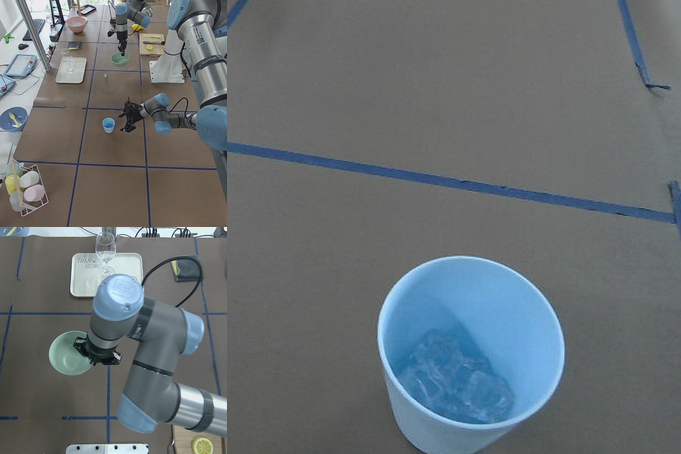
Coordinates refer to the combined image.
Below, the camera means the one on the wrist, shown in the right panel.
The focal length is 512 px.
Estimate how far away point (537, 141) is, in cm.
42.4
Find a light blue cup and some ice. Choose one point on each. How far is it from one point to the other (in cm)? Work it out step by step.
Light blue cup: pixel (433, 433), depth ≈ 21.4 cm
Ice: pixel (455, 379), depth ≈ 25.5 cm
Difference across the image ≈ 1.6 cm
Depth difference = 25.5 - 21.4 = 4.1 cm
Total distance = sqrt(difference across the image^2 + depth difference^2) = sqrt(1.6^2 + 4.1^2) = 4.4 cm
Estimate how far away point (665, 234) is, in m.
0.38
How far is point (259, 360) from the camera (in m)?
0.28
